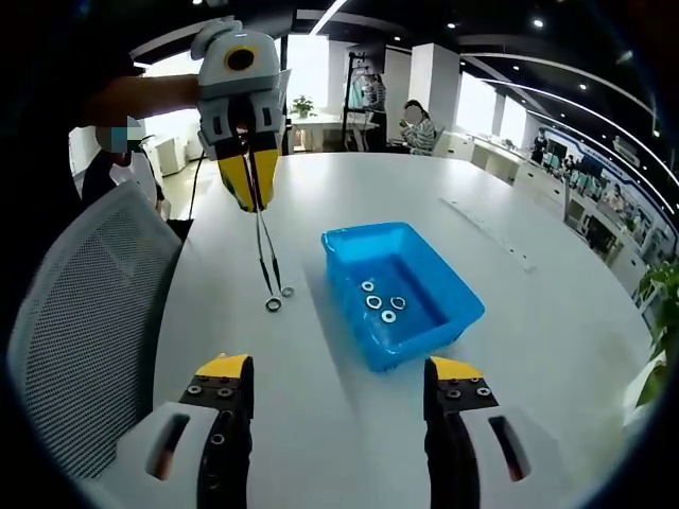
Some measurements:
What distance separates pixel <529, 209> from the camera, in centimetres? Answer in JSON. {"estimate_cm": 58.1}
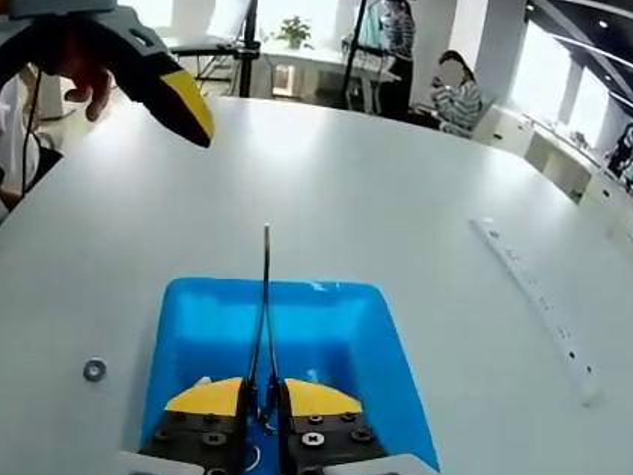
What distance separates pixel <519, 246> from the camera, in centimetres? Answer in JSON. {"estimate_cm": 38.9}
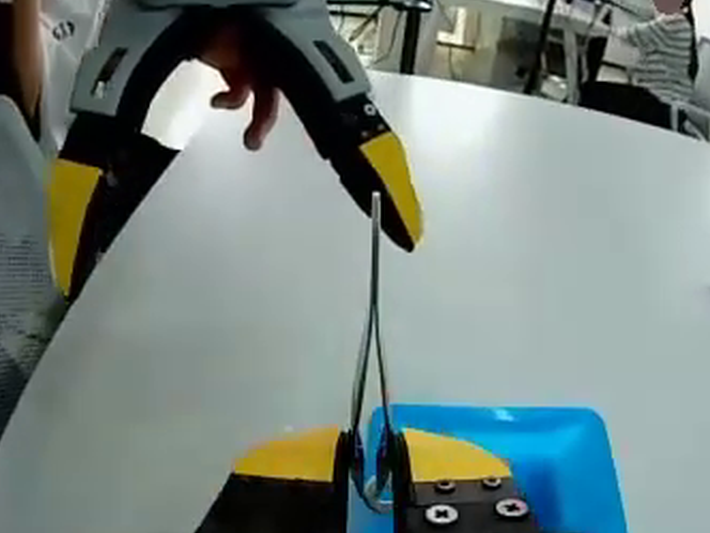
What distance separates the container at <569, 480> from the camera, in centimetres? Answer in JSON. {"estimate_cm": 20.6}
